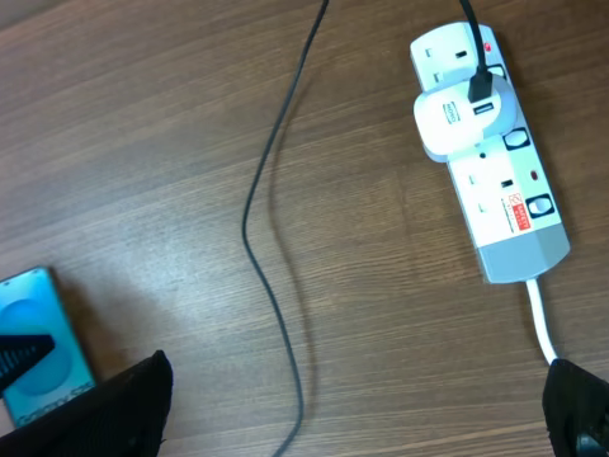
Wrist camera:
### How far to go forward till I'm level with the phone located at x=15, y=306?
Along the gripper's pointing direction, the phone located at x=15, y=306 lies ahead of the fingertips by 25.2 cm.

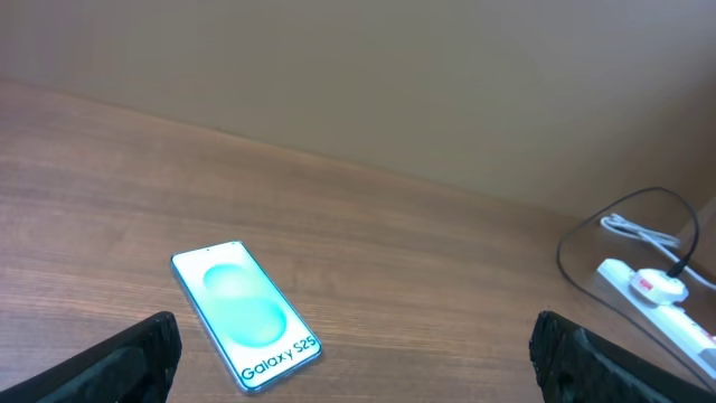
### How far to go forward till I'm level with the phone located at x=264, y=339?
Along the gripper's pointing direction, the phone located at x=264, y=339 lies ahead of the fingertips by 13.3 cm.

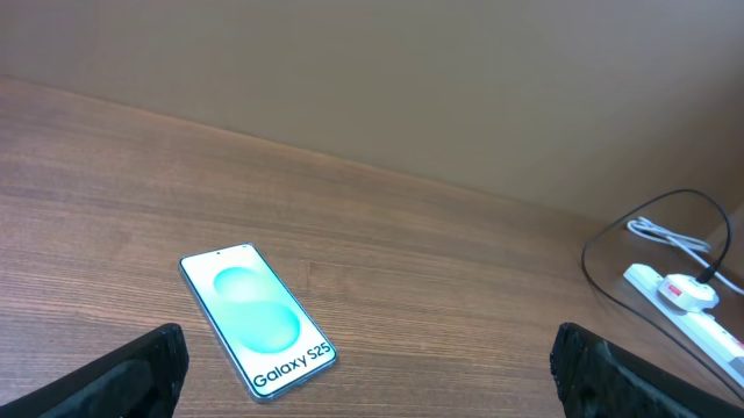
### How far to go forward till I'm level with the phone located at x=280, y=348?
Along the gripper's pointing direction, the phone located at x=280, y=348 lies ahead of the fingertips by 13.3 cm.

